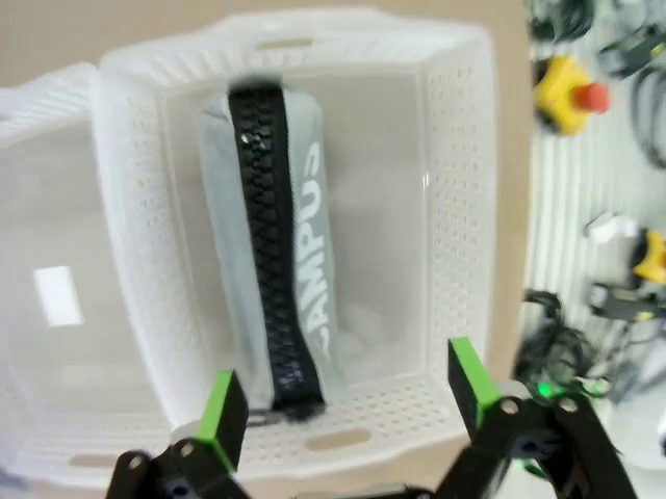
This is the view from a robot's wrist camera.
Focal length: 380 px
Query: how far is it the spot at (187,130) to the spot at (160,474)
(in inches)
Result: 8
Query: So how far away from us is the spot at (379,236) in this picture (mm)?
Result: 288
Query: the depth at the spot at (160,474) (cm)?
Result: 9
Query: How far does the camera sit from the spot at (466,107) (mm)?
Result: 218
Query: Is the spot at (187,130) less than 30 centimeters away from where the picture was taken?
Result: Yes
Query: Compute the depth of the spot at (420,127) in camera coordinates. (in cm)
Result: 27
